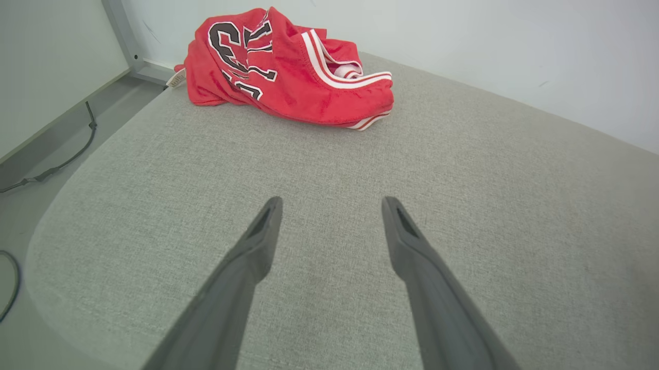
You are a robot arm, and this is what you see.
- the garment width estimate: 9 cm.
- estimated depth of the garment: 26 cm.
